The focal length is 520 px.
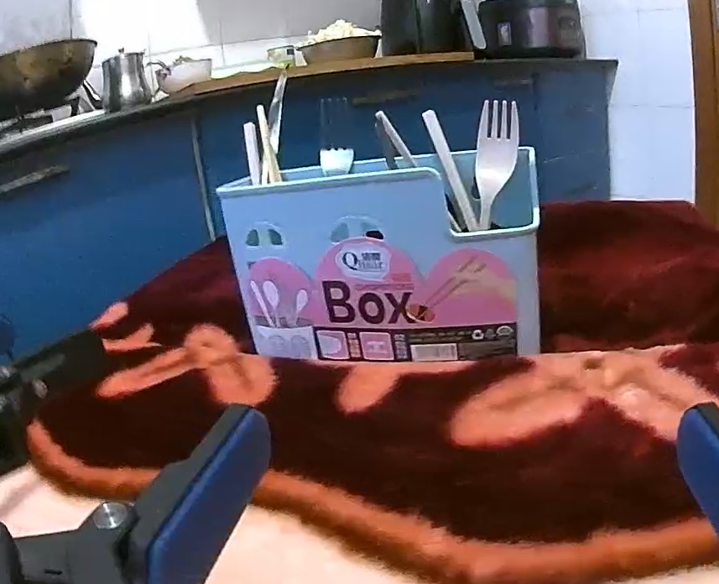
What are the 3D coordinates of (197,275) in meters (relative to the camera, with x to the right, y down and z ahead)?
(-0.165, -0.015, 0.505)

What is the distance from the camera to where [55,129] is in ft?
1.991

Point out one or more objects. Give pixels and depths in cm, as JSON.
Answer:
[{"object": "white fork", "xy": [497, 159], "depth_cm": 28.9}]

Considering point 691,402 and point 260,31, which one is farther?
point 260,31

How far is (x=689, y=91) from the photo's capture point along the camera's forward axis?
114.8 cm

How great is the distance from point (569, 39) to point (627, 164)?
0.432 metres

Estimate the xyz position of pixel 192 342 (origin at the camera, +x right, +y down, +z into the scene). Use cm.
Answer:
(-13.7, 4.1, 40.2)

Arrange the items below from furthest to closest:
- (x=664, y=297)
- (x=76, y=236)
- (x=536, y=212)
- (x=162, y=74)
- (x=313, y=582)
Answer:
(x=162, y=74) → (x=76, y=236) → (x=664, y=297) → (x=536, y=212) → (x=313, y=582)

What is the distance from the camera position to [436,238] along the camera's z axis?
0.264 m

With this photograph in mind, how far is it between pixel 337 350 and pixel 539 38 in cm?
129.5

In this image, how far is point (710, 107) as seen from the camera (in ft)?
3.643

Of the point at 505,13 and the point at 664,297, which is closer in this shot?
the point at 664,297

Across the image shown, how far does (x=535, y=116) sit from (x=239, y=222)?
1079 millimetres

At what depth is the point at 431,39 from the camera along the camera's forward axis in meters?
1.170

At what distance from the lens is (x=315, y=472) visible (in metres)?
0.216

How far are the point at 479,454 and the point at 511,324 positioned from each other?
92mm

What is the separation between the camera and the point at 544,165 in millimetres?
1240

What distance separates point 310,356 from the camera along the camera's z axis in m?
0.323
